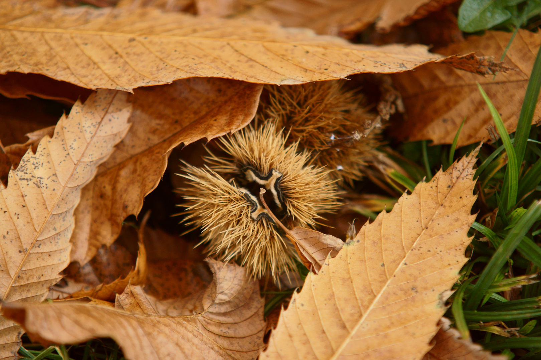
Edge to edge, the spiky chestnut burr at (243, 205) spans 2.2 inches.
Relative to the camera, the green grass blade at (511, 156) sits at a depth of 5.9 inches.
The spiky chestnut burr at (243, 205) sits 6.0 inches from the camera.
